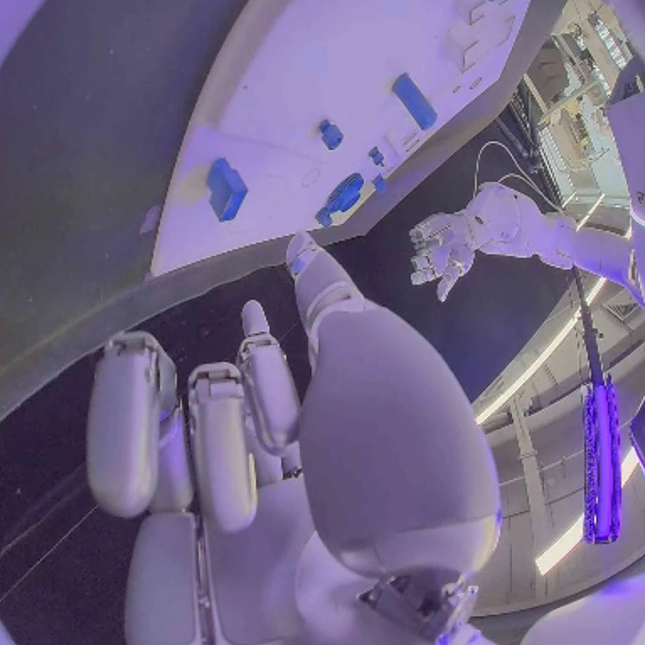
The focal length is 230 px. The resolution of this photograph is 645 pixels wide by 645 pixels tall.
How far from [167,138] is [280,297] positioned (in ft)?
2.777

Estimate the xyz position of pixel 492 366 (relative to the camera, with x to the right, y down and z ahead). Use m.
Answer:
(1.121, 0.214, 1.238)

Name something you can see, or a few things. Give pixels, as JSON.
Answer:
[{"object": "dark bench", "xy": [78, 209]}, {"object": "white task board", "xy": [312, 39]}]

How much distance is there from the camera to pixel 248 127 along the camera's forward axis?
0.096 meters

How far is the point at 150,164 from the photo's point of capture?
86 mm

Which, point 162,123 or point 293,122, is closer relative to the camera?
point 162,123

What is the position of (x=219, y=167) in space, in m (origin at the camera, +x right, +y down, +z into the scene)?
(-0.059, -0.072, 0.112)

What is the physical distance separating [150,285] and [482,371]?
1.639 meters

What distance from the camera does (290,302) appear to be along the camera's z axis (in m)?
0.953

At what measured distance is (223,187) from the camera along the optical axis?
11.3 centimetres

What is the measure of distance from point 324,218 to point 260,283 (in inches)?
23.25

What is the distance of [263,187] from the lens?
0.565ft

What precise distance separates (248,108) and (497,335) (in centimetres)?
161.1

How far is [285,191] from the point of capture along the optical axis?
203mm

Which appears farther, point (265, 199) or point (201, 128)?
point (265, 199)

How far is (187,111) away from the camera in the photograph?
8.1 centimetres

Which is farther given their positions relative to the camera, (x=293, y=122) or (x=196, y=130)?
(x=293, y=122)

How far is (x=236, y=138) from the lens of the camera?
0.110 m
